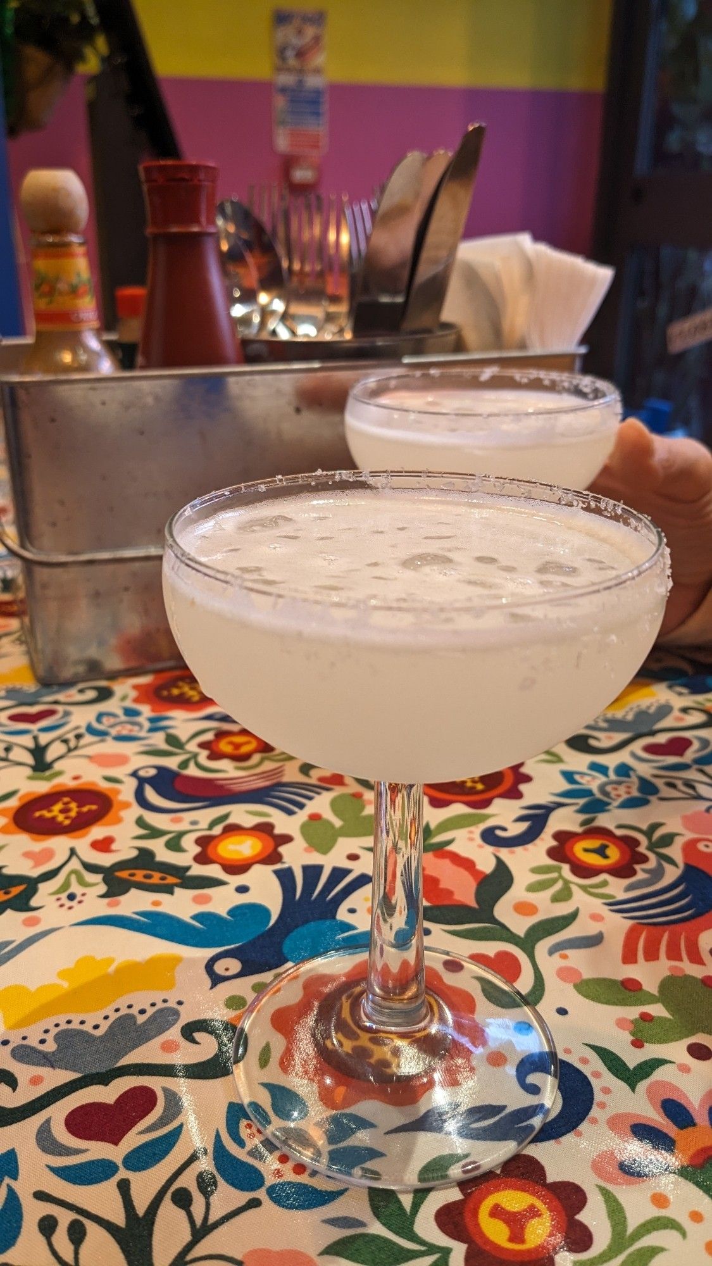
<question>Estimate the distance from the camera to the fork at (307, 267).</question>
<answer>64.5cm</answer>
